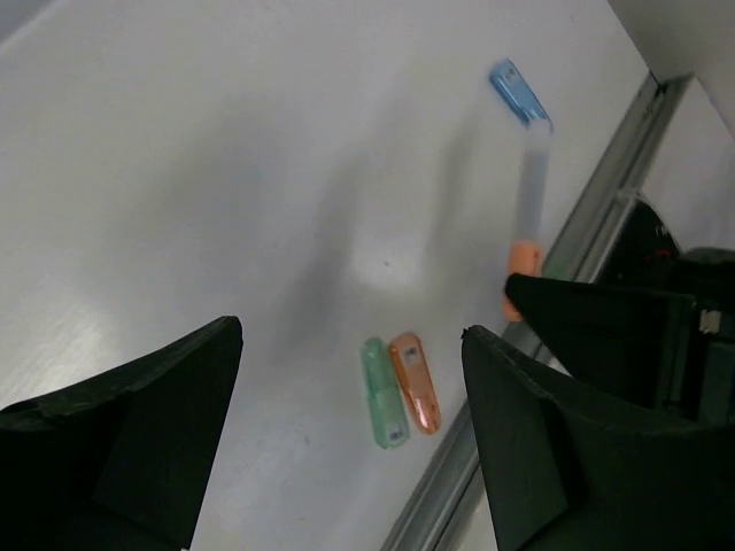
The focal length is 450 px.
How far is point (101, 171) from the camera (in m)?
0.272
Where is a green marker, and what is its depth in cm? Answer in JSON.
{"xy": [385, 393], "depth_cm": 34.8}
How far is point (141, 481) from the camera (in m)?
0.086
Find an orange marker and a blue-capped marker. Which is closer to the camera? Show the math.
Orange marker: at (414, 383), depth ≈ 35.9 cm
Blue-capped marker: at (523, 98), depth ≈ 41.3 cm
Depths: 35.9 < 41.3
Answer: orange marker
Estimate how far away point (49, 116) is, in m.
0.260
